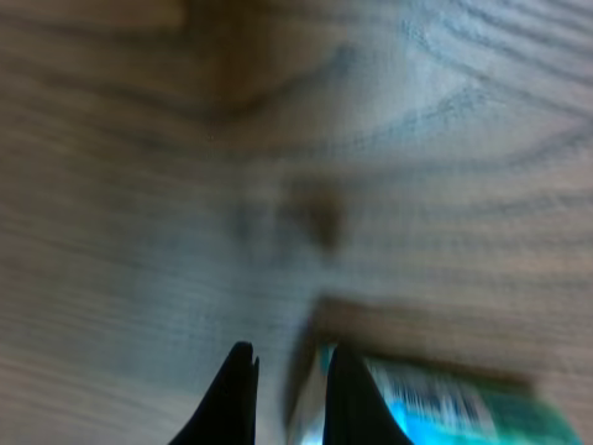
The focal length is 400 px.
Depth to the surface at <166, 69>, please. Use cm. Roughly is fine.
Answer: 9
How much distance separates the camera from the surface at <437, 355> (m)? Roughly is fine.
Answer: 0.12
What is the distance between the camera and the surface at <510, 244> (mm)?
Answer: 109
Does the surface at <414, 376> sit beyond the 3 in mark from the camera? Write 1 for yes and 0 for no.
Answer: 1
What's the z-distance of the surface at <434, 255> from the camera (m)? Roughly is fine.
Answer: 0.11
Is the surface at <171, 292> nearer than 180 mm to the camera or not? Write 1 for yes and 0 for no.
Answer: 1
